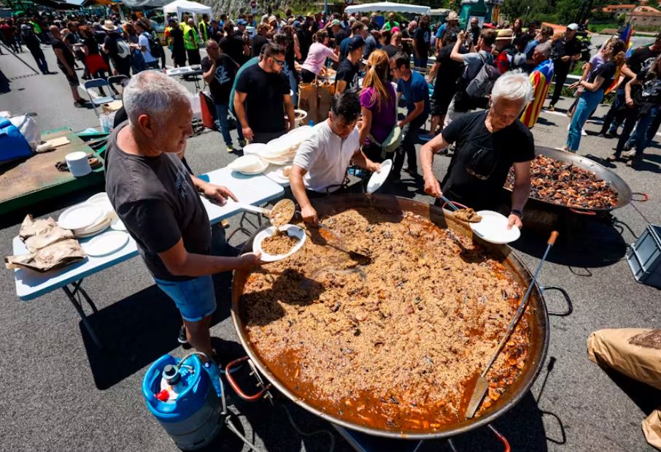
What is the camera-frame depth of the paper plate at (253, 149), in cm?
423.4
